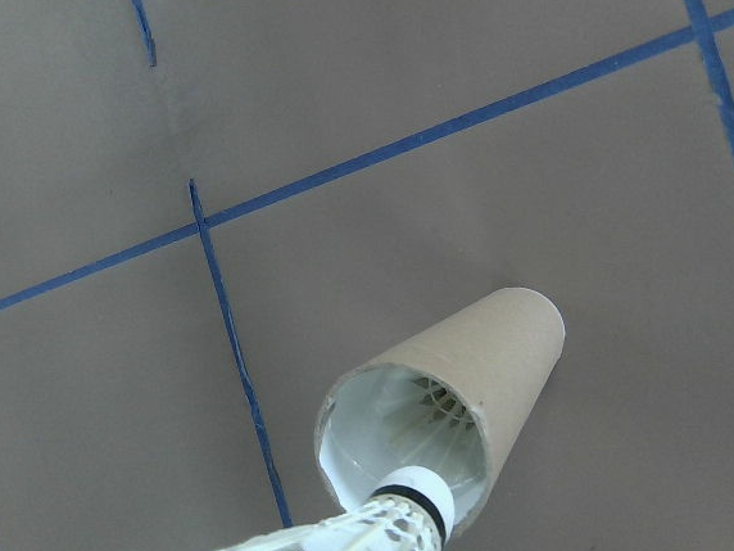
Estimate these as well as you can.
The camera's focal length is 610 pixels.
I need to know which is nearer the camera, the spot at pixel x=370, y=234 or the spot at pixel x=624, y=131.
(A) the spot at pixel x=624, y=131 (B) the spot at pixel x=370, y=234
A
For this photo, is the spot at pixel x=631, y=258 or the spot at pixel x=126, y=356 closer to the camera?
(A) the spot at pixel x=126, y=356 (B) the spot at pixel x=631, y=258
B
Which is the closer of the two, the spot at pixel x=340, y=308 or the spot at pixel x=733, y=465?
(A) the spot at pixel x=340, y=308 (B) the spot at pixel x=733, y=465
B
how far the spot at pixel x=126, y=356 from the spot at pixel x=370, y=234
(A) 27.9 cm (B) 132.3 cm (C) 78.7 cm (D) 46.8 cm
A
